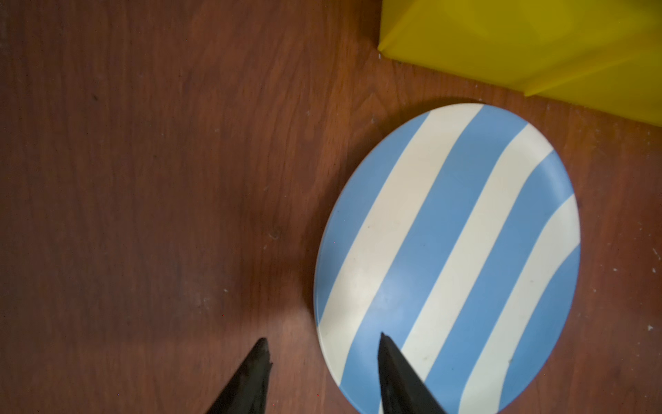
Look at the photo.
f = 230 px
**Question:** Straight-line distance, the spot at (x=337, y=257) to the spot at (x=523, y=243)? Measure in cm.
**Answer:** 14.0 centimeters

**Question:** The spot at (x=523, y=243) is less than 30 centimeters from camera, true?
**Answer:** Yes

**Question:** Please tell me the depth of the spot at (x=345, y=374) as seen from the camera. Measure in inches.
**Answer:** 5.6 inches

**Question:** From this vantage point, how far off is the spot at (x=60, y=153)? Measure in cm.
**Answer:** 10.0 centimeters

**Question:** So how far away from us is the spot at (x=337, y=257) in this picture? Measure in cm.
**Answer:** 13.1 centimeters

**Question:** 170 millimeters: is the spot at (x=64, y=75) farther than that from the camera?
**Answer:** No

